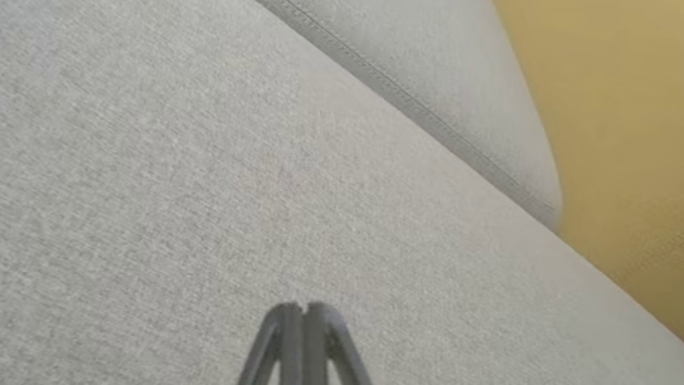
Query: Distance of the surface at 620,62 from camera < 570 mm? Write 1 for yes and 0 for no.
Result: 0
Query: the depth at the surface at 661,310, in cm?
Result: 74.7 cm
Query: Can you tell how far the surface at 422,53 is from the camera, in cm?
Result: 67.5 cm
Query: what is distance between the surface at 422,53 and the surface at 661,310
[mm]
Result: 421 mm
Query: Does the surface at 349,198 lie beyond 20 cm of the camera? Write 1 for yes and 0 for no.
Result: 1
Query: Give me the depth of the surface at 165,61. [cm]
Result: 28.8 cm
